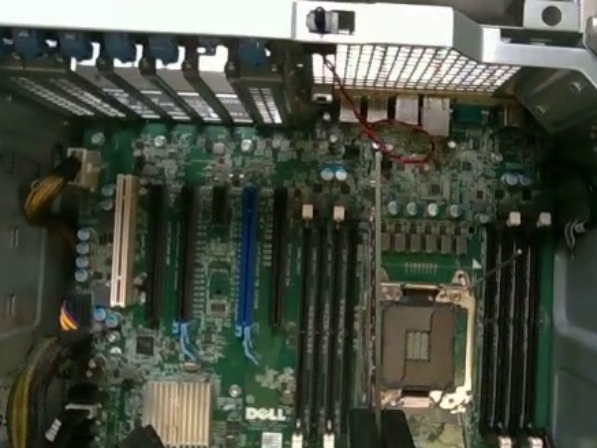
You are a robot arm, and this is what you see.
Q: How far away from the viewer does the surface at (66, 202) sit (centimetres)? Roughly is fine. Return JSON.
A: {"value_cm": 37}
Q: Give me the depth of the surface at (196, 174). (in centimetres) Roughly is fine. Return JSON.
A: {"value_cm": 37}
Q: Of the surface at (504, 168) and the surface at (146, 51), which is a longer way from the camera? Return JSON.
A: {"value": "surface at (504, 168)"}
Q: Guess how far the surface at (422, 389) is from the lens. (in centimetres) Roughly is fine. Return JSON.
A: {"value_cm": 36}
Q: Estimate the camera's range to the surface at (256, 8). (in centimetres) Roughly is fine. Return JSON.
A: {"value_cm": 22}
